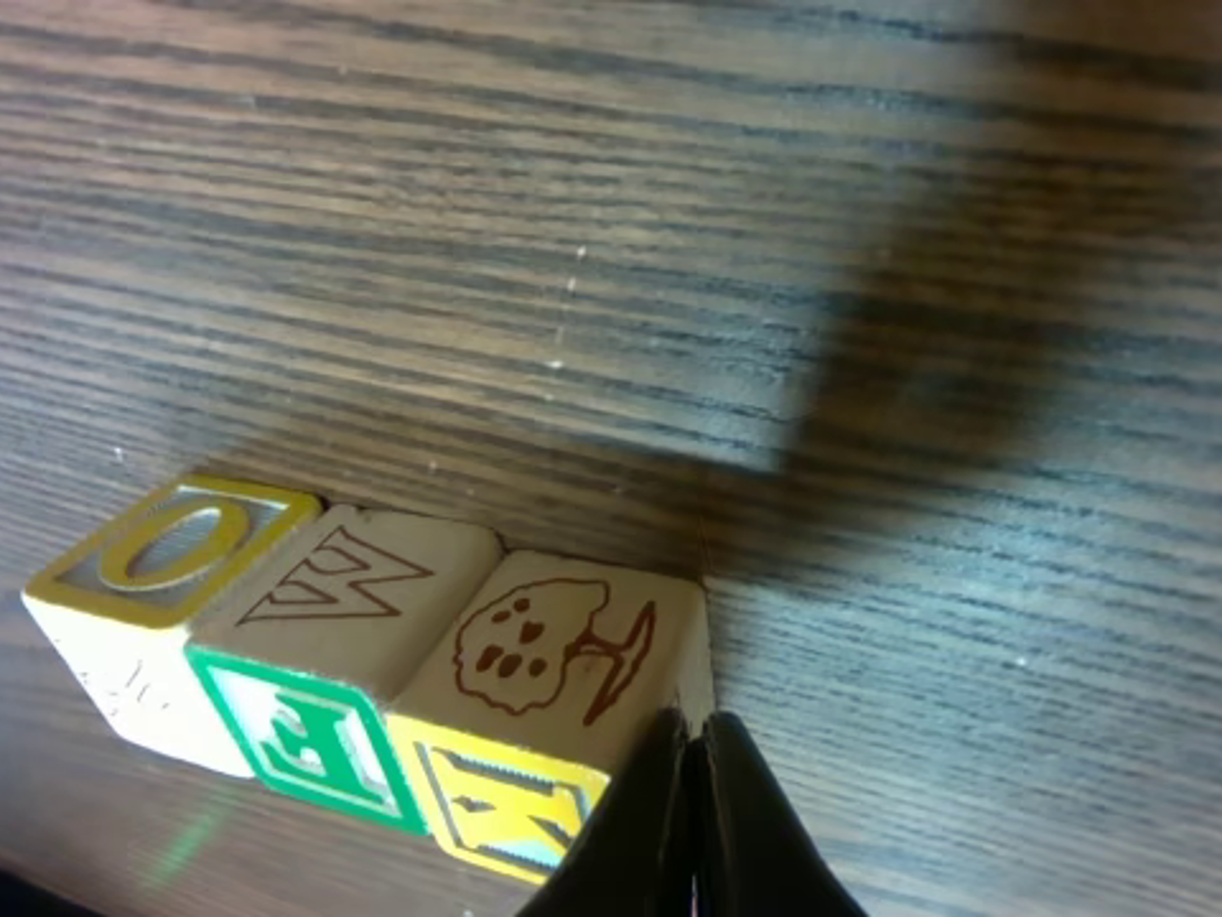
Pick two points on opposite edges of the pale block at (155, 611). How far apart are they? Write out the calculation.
True size ≈ 3.9 cm
Endpoints: (122, 734), (192, 474)
Size in pixels = √((192 − 122)² + (734 − 474)²) = 269 px
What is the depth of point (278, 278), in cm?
10.3
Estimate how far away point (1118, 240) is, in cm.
6.9
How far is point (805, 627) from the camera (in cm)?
10.7
